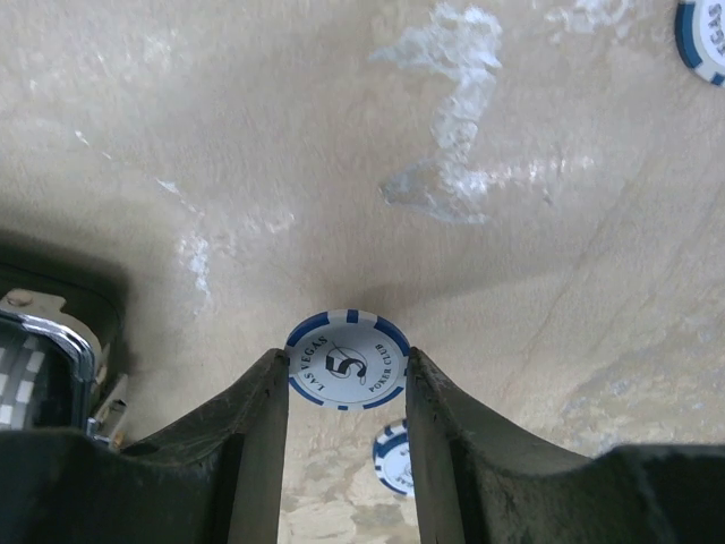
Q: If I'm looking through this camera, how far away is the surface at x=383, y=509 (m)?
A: approximately 0.228 m
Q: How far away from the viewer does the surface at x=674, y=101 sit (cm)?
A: approximately 13.1 cm
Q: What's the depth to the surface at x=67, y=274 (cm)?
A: approximately 16.3 cm
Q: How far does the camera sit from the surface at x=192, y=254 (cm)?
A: approximately 15.9 cm
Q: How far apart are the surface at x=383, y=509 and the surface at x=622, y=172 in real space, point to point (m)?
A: approximately 0.177 m
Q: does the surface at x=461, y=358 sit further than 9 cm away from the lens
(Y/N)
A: Y
